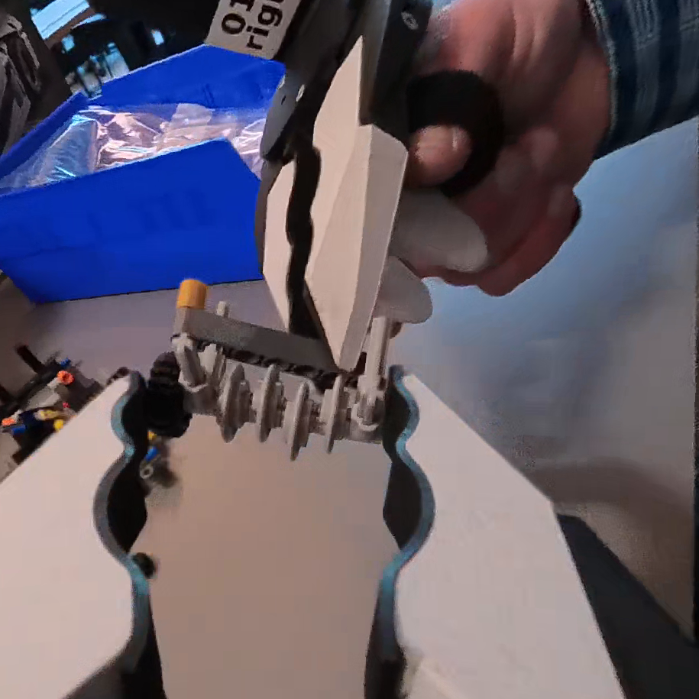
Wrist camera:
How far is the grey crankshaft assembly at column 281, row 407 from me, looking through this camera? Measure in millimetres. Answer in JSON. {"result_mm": 144}
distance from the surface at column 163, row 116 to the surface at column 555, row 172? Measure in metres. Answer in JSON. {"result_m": 0.428}
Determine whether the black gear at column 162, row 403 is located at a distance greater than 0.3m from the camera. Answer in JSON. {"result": false}
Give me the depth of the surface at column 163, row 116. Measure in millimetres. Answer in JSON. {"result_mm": 567}
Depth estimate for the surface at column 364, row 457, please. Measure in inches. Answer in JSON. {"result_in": 11.3}
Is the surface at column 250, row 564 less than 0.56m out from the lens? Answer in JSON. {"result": true}
